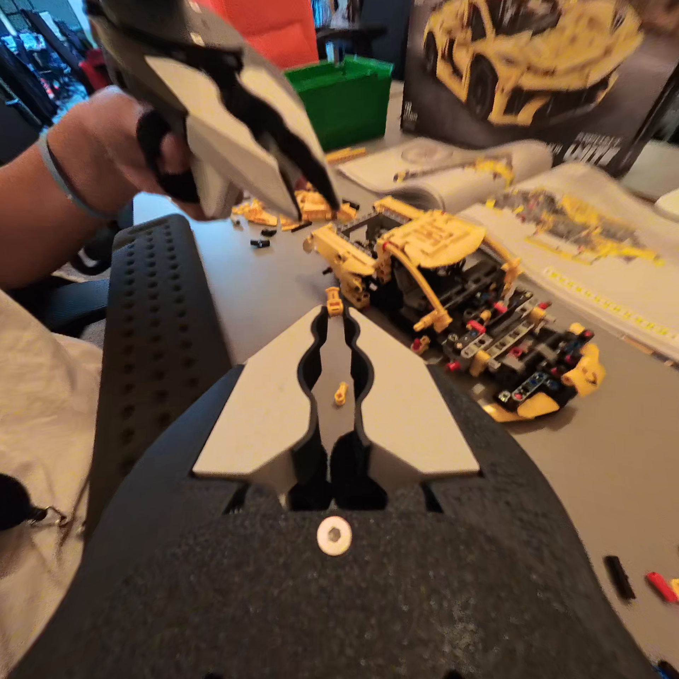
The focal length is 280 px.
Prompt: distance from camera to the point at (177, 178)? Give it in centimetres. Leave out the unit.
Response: 16.4

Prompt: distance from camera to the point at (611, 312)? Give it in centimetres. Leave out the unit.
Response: 24.1

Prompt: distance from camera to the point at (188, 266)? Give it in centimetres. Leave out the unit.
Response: 32.1

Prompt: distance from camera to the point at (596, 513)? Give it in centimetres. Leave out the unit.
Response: 15.7

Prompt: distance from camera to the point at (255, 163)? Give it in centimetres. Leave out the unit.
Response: 13.5

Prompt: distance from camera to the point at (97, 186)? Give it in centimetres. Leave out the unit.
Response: 24.2

